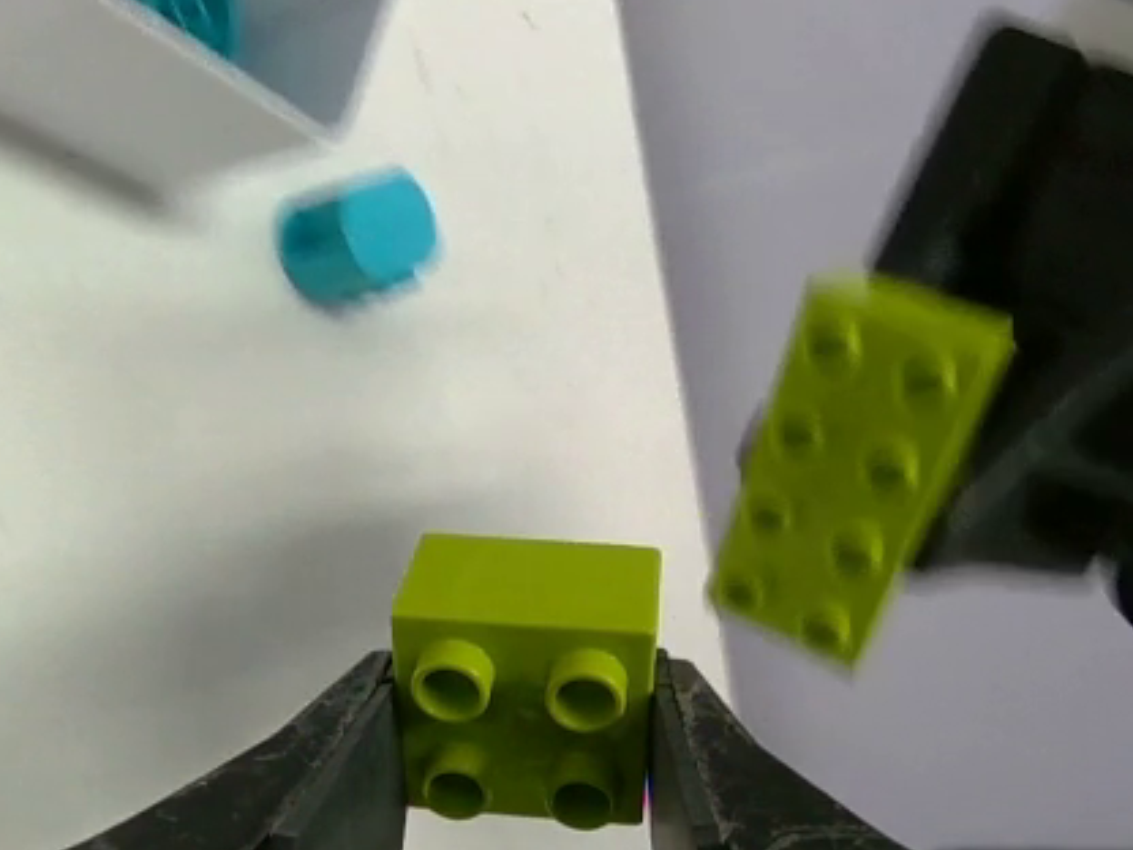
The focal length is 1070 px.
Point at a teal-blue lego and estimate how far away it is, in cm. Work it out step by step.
Pixel: (360, 238)
Opposite edges: (340, 185), (377, 296)
Apparent size = √((377 − 340)² + (296 − 185)²) = 117 px
Real size ≈ 4.1 cm
Depth = focal length × real size ÷ apparent size = 1070 × 4.1 ÷ 117 = 37.5 cm
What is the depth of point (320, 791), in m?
0.09
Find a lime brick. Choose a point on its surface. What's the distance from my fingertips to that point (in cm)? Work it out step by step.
Where the fingertips would meet: at (529, 681), depth ≈ 14.9 cm
Lime brick: at (524, 638), depth ≈ 12.5 cm
Ahead = object depth − fingertip depth = 12.5 − 14.9 = -2.4 cm
Right of the fingertips ≈ 0.0 cm
Down from the fingertips ≈ -0.8 cm
Distance = √(ahead² + right² + down²) = √((-2.4)² + 0.0² + (-0.8)²) = 2.5 cm
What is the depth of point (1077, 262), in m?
0.22
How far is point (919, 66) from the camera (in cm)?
70.3
